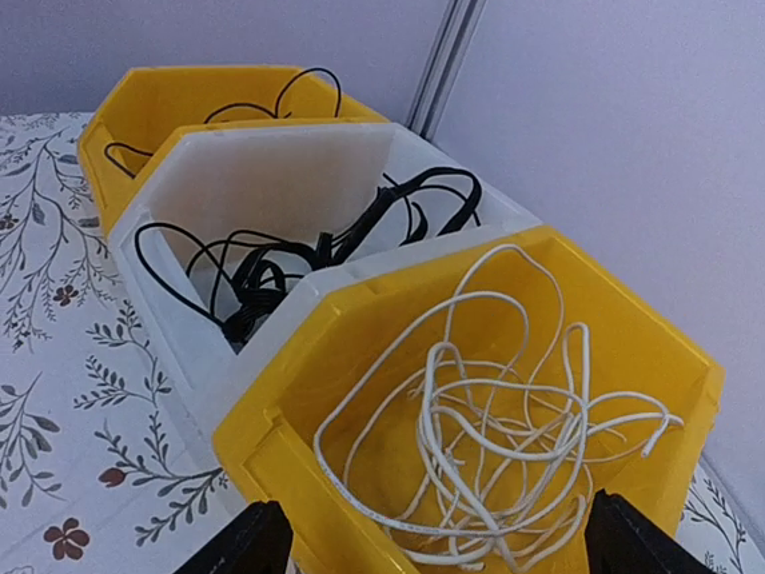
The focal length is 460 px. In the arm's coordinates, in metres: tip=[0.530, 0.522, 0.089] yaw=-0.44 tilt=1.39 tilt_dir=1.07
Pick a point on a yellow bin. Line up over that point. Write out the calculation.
Yellow bin: at (262, 442)
Spot straight below the gripper: (402, 562)
Gap right in the image: about -0.044 m
Gap up in the image: about 0.031 m
Image right, in the arm's axes = (cos(yaw), sin(yaw)) = (cos(-0.44), sin(-0.44)) = (0.905, -0.426)
Image up, in the arm's axes = (-sin(yaw), cos(yaw)) = (0.426, 0.905)
Move = gap right * image right + gap up * image up = -0.044 * (0.905, -0.426) + 0.031 * (0.426, 0.905) = (-0.027, 0.047) m
Target = tip + move = (0.530, 0.522) + (-0.027, 0.047) = (0.503, 0.569) m
Distance to move = sqrt((-0.027)^2 + 0.047^2) = 0.054 m
Lined up before moving (within 0.02 m)? 0.054 >= 0.02, so no
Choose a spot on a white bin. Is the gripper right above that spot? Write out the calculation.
White bin: at (298, 182)
Spot straight below the gripper: (402, 562)
Gap right in the image: about -0.069 m
Gap up in the image: about 0.184 m
Image right, in the arm's axes = (cos(yaw), sin(yaw)) = (cos(-0.44), sin(-0.44)) = (0.905, -0.426)
Image up, in the arm's axes = (-sin(yaw), cos(yaw)) = (0.426, 0.905)
Move = gap right * image right + gap up * image up = -0.069 * (0.905, -0.426) + 0.184 * (0.426, 0.905) = (0.016, 0.196) m
Target = tip + move = (0.530, 0.522) + (0.016, 0.196) = (0.546, 0.718) m
Distance to move = sqrt(0.016^2 + 0.196^2) = 0.197 m
Lined up (within 0.02 m)? 0.197 >= 0.02, so no
